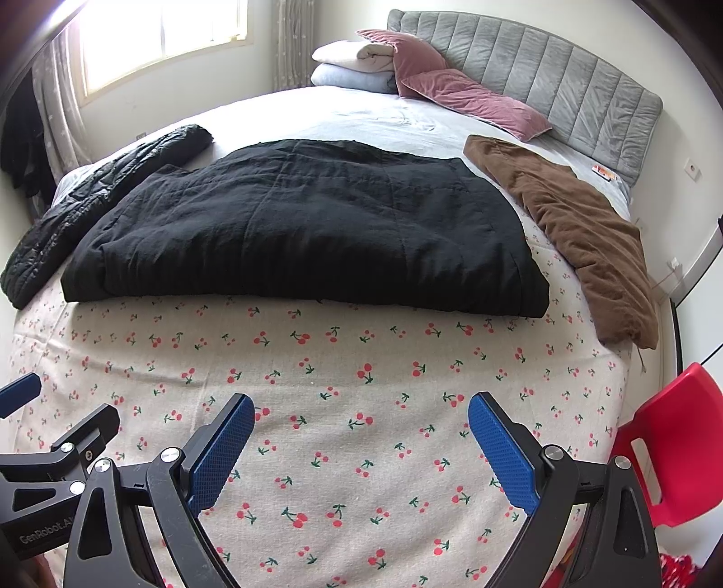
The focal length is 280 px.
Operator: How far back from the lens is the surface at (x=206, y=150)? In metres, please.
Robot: From where the picture was taken, the surface at (x=206, y=150) is about 0.551 m away.
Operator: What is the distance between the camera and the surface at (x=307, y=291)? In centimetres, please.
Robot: Measured from the camera, the surface at (x=307, y=291) is 24.9 cm away.
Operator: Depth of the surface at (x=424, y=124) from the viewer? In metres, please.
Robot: Relative to the camera, the surface at (x=424, y=124) sits at a depth of 0.749 m.
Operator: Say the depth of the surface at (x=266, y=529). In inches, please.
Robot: Along the camera's viewing axis, the surface at (x=266, y=529) is 5.7 in out.
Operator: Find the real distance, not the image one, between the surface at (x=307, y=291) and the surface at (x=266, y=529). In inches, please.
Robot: A string stretched from the surface at (x=307, y=291) to the surface at (x=266, y=529) would measure 7.9 in.
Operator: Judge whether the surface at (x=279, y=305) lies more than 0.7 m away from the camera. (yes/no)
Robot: No
